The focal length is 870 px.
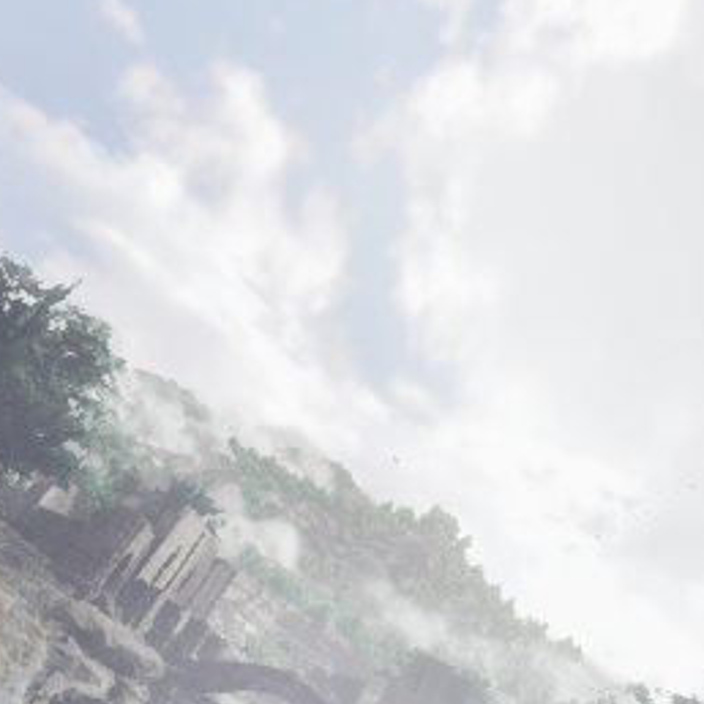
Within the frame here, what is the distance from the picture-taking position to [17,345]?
44.6 metres

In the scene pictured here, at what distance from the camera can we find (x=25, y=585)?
44.3 m

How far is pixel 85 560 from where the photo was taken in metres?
61.7

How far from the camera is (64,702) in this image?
135 ft

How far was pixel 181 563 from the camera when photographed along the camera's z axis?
269 ft

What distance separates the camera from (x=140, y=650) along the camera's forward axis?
155 ft

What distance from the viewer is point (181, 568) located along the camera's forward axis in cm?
8172

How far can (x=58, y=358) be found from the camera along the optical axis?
48556mm

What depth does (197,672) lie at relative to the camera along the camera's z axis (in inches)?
2411
